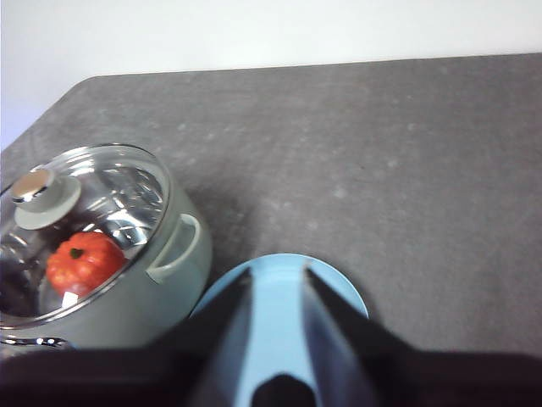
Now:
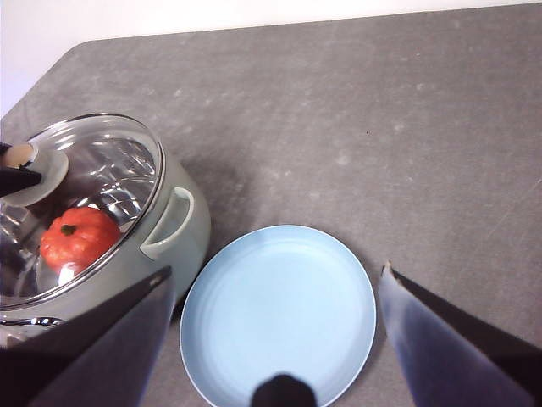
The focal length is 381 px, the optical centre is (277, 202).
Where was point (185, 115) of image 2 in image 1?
[188, 148]
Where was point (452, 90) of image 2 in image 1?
[442, 131]
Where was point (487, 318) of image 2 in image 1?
[479, 346]
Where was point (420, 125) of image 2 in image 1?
[412, 163]
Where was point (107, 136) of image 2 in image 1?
[118, 164]
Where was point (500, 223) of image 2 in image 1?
[489, 255]
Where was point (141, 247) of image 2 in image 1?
[148, 270]
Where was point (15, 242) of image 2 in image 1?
[21, 261]
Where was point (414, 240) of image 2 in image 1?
[408, 270]
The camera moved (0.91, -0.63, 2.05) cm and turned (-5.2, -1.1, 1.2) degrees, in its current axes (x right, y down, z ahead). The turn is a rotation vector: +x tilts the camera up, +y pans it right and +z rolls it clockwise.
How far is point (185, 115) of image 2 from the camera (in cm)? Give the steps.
Match in image 1: (188, 148)
Lens distortion: small
Without the rotation = (188, 148) rotated by (5.2, 1.1, -1.2) degrees = (193, 114)
Disparity in x = 193 − 185 = 8 px, too small to triangulate
Estimated depth ≈ 65.9 cm
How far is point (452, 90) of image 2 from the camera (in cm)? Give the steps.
Match in image 1: (442, 131)
Lens distortion: small
Without the rotation = (442, 131) rotated by (5.2, 1.1, -1.2) degrees = (453, 90)
Disparity in x = 453 − 452 = 1 px, too small to triangulate
Estimated depth ≈ 52.0 cm
